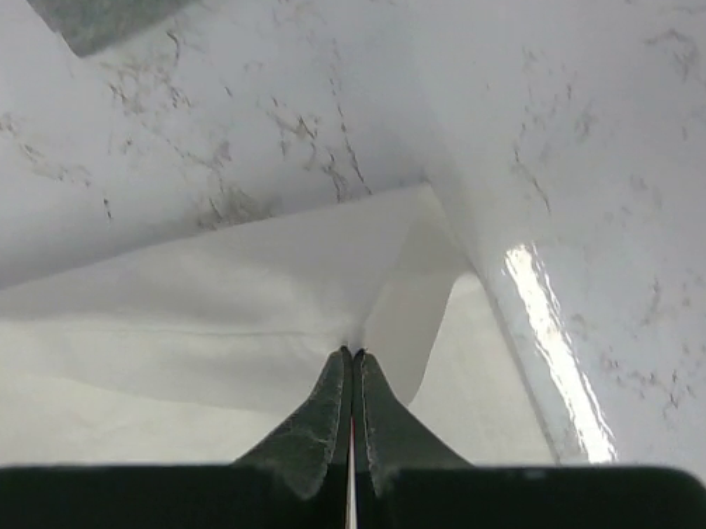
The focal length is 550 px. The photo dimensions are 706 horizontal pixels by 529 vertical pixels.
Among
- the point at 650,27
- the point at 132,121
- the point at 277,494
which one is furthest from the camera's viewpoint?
the point at 132,121

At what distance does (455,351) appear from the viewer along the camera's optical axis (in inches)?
9.20

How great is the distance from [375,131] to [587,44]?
0.283 ft

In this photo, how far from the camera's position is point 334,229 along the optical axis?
0.774ft

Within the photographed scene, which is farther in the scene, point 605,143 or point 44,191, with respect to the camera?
point 44,191

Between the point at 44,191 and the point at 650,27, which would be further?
the point at 44,191

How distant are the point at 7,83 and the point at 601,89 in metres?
0.262

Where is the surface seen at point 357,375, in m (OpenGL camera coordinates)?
(0.001, -0.026, -0.125)

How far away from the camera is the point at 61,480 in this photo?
3.4 centimetres

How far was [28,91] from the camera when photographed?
25.9cm

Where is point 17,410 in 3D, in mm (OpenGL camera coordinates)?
(-176, -77, -285)

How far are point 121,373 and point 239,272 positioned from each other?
83mm

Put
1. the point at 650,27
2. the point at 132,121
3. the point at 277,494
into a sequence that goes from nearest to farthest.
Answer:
the point at 277,494, the point at 650,27, the point at 132,121

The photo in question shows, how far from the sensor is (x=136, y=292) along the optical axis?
25.7cm

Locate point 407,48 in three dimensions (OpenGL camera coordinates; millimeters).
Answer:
(22, 86, -222)

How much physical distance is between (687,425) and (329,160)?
7.25 inches

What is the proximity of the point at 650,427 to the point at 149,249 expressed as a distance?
23.3cm

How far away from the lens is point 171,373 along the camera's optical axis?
262mm

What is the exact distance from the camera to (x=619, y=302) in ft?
0.713

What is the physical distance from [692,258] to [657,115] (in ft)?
0.186

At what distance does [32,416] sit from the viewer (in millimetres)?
283

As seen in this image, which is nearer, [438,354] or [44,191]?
[438,354]

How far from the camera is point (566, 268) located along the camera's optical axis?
0.220 m
